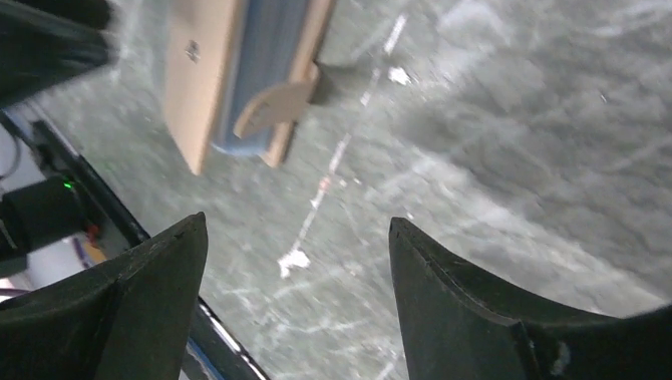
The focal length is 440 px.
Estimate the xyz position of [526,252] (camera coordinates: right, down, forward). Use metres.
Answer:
(0.070, 0.023, 0.166)

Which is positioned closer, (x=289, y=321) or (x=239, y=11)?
(x=239, y=11)

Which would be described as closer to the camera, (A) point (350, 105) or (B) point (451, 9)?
(B) point (451, 9)

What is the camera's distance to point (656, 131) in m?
0.127

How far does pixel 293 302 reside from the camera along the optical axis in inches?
10.77

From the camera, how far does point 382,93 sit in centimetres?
17.8

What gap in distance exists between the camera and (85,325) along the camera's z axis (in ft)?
0.226

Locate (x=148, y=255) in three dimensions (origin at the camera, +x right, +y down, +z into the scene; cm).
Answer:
(-4.4, 1.5, 10.0)

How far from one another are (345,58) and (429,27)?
0.133 feet

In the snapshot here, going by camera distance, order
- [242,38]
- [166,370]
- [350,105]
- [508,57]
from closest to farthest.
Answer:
[166,370] < [508,57] < [242,38] < [350,105]

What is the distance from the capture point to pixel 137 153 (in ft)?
1.100

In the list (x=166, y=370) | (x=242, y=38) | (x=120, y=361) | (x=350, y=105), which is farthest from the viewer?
(x=350, y=105)

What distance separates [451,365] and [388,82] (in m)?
0.119

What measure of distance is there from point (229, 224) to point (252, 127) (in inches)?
4.51

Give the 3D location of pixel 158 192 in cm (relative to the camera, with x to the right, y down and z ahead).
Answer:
(-14.0, 0.2, 33.6)

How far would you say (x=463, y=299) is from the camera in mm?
79

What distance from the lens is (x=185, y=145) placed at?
0.211 m

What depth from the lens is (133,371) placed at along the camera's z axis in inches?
3.47

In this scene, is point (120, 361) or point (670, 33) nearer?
point (120, 361)

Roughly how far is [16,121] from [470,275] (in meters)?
0.588

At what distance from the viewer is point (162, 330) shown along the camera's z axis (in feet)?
0.342

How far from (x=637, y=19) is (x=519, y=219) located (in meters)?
0.073

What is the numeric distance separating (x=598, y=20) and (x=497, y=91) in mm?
35
